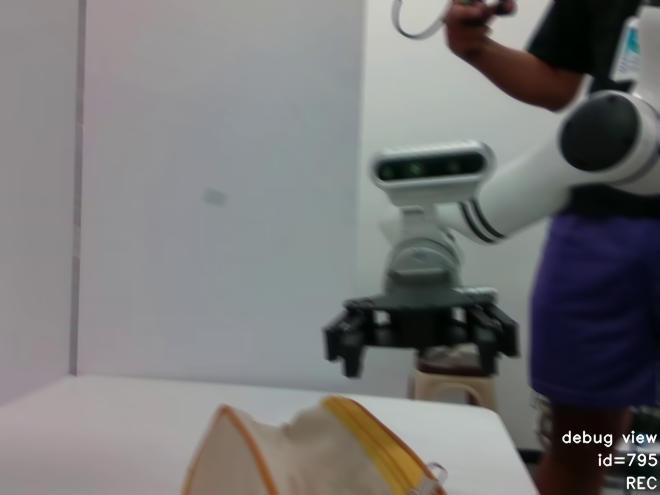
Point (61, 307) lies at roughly 87.9 cm from the camera.
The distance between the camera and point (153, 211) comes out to 89.9 cm.
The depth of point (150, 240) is 90.0 cm.
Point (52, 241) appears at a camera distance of 85.0 cm.
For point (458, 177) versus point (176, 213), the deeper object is point (176, 213).
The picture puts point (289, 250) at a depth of 88.1 cm.
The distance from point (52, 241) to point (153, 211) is 13.8 cm.
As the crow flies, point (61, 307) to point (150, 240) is 15.0 cm.
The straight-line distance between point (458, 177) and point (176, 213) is 55.3 cm.
